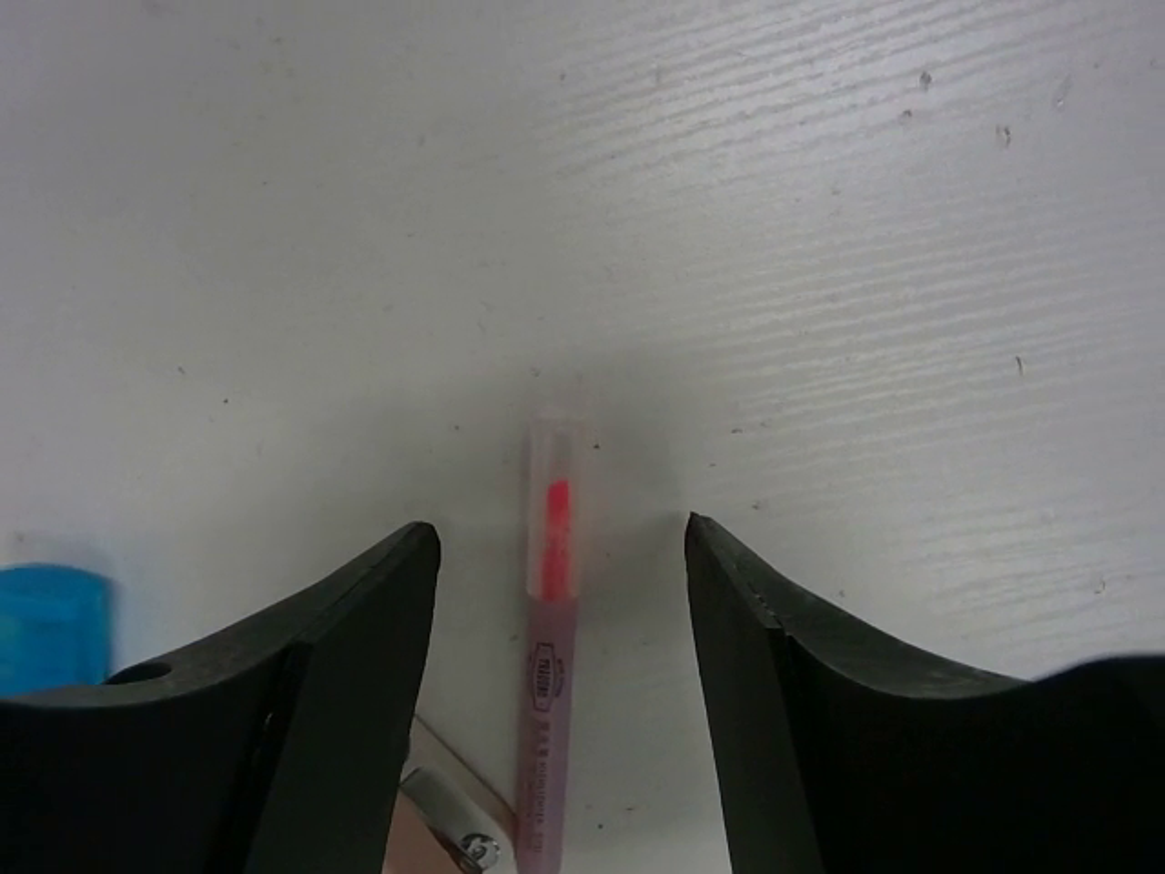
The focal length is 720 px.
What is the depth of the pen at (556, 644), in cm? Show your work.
Actual size ≈ 1.1 cm
Edges: (526, 644), (574, 645)
Size in pixels = sqrt((574 - 526)^2 + (645 - 644)^2) = 48 px
Distance from the camera = focal length * actual size / size in pixels = 720 * 1.1 / 48 = 16.5 cm
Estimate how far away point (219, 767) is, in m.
0.062
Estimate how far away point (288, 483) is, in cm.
16.6
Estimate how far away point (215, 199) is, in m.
0.153
